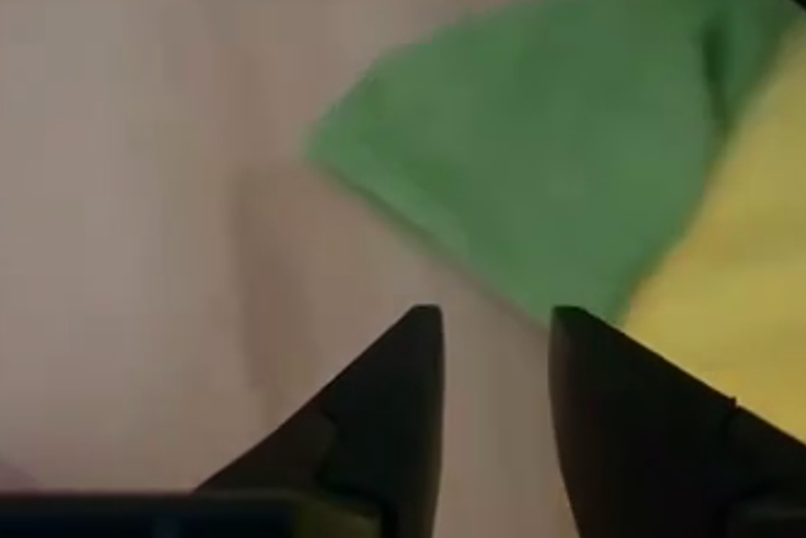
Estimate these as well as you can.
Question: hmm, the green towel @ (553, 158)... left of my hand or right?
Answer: Right, as far as I can tell.

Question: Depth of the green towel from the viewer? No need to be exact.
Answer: Its depth is about 23 cm.

